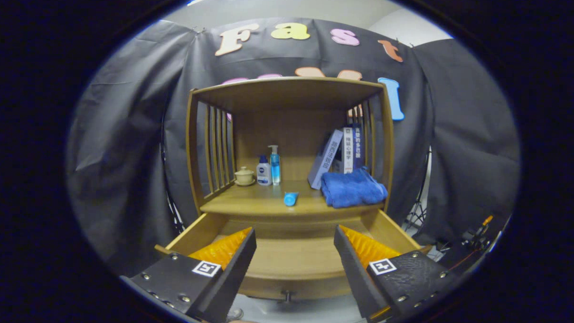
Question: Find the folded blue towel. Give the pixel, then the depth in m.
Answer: (353, 189), 0.367 m

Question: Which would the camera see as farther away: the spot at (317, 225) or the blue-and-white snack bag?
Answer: blue-and-white snack bag not visible

